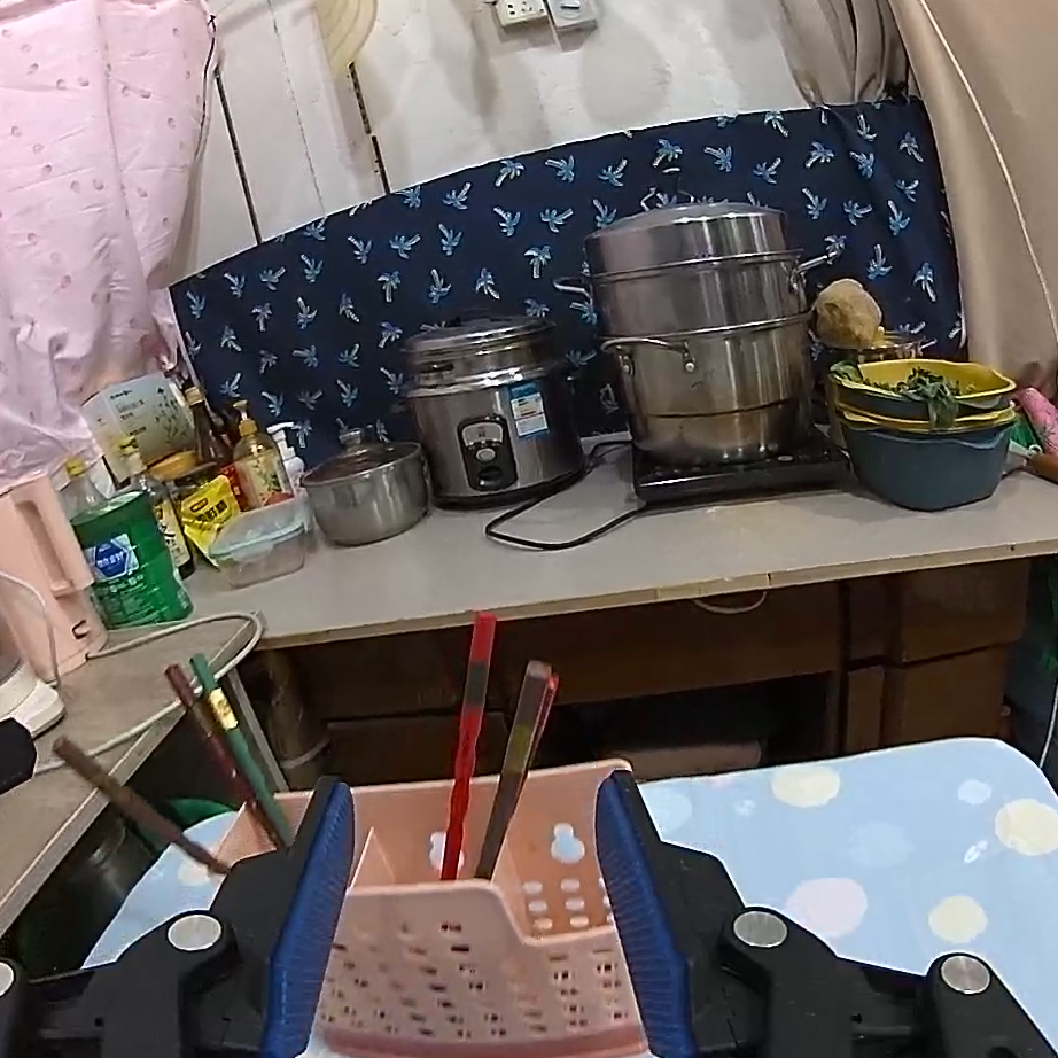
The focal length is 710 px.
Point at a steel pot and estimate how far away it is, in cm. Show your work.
Location: (370, 494)
Edge pixels: (306, 495), (426, 477)
Apparent span = sqrt((426 - 306)^2 + (495 - 477)^2) = 121 px
Actual span: about 17.9 cm
Depth = focal length * actual span / apparent span = 710 * 17.9 / 121 = 105.0 cm
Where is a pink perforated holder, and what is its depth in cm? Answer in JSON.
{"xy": [459, 975], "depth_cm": 28.1}
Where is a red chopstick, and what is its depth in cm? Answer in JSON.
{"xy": [484, 619], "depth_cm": 29.6}
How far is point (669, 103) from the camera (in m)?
0.994
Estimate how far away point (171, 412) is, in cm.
125.5
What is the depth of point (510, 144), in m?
1.083
